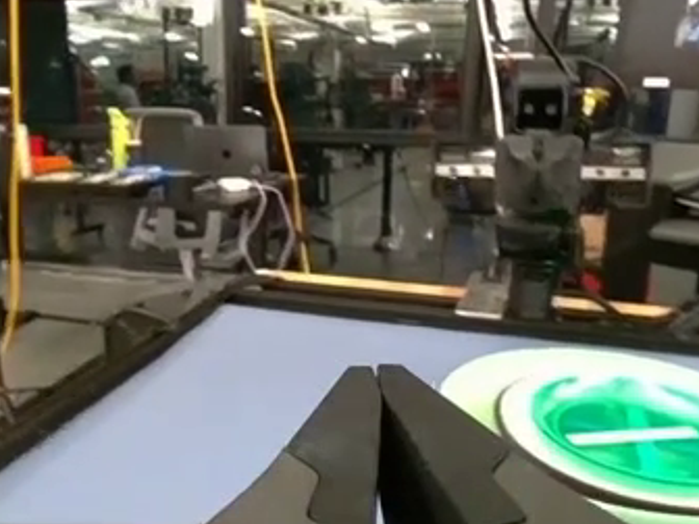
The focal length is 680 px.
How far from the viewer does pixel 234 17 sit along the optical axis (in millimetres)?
3414

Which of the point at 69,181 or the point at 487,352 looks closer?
the point at 487,352

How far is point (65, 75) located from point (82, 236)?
2.871 ft

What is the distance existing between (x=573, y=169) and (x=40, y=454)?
48.4 cm

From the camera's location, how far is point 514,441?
1.522ft

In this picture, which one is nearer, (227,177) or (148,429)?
(148,429)

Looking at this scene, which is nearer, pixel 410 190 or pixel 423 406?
pixel 423 406

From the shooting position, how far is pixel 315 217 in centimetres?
370.1

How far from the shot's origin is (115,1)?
137.99 inches

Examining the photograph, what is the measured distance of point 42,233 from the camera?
3674 millimetres

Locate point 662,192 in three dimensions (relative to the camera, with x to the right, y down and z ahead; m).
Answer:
(0.479, -0.107, 1.065)

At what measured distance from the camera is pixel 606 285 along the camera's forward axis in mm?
1116

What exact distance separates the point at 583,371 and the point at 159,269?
10.948 feet

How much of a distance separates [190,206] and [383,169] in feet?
5.162

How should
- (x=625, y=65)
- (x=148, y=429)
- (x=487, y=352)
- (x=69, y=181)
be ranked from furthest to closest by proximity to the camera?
(x=69, y=181), (x=625, y=65), (x=487, y=352), (x=148, y=429)

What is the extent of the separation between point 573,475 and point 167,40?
139.38 inches

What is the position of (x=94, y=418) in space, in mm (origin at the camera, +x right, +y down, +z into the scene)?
(-212, 131, 544)

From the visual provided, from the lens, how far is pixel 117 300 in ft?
11.089

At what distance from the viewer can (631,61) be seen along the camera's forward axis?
1.009 m

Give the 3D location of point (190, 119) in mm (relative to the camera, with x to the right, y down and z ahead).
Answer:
(-614, -546, 2562)

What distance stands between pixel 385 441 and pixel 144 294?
3.544 meters

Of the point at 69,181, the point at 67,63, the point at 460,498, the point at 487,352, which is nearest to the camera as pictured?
the point at 460,498

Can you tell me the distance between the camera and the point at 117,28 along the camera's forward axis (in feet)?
11.596
